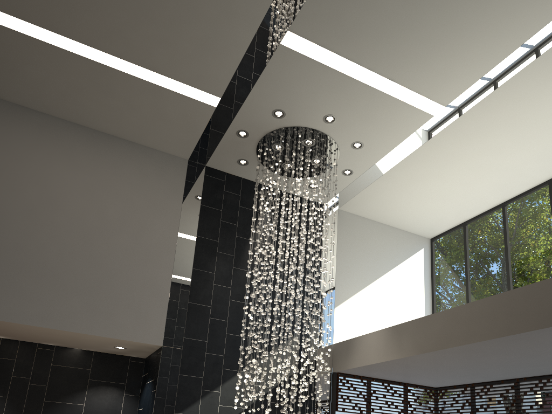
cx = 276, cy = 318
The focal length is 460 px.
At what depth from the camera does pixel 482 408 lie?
7.81 m

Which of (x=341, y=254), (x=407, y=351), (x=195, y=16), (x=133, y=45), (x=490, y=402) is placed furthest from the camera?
(x=341, y=254)

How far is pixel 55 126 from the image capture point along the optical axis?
6807 mm

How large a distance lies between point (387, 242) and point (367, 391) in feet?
9.95

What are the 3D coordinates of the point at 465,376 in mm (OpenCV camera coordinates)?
(3041, 929, 7460)

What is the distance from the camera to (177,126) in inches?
270

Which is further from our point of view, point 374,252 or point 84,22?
point 374,252

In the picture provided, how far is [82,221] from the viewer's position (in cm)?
668

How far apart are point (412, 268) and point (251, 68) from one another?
5.18 meters

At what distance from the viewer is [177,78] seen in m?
5.95

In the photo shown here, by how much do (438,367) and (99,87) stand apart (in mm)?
6133

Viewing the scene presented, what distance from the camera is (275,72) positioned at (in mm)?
5744

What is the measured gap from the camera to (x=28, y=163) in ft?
21.4

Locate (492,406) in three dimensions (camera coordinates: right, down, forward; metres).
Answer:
(3.59, 1.46, 7.69)

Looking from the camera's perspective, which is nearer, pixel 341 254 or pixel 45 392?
pixel 45 392

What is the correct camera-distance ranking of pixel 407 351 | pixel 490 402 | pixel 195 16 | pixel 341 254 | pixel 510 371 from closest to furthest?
pixel 195 16 < pixel 407 351 < pixel 510 371 < pixel 490 402 < pixel 341 254

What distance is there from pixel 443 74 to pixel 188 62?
309cm

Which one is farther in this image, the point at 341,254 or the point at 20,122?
the point at 341,254

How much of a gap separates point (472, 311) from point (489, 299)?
26 centimetres

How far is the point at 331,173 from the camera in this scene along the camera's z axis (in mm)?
7726

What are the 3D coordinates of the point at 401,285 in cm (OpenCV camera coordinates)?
(247, -65, 913)

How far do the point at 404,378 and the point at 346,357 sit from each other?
3.84 feet

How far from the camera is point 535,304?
475 centimetres
